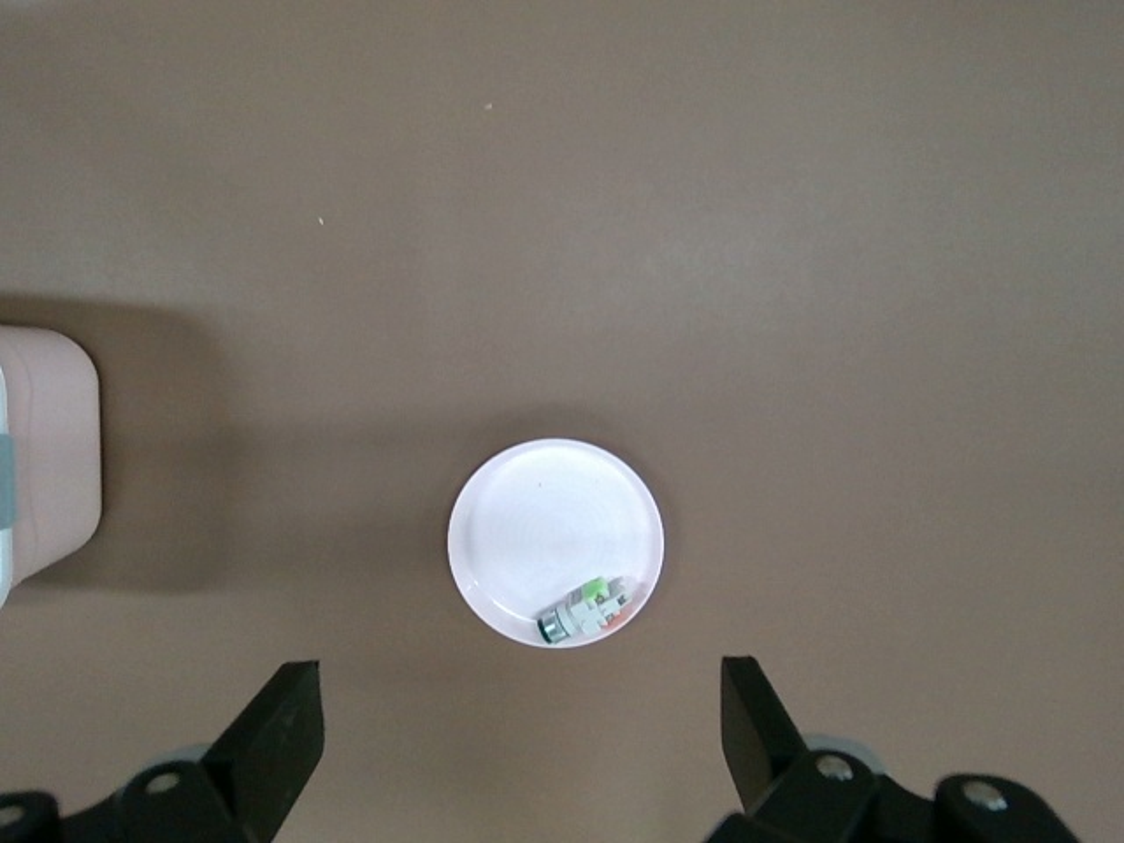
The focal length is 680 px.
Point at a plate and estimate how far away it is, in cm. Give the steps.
Location: (552, 517)
Edges: (448, 543), (662, 543)
Apparent span = 662 − 448 = 214 px
Actual span ≈ 18.5 cm
Distance from the camera = focal length × actual span / apparent span = 680 × 18.5 / 214 = 58.8 cm
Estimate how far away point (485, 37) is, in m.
0.54
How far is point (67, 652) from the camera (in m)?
0.62
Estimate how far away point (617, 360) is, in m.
0.58
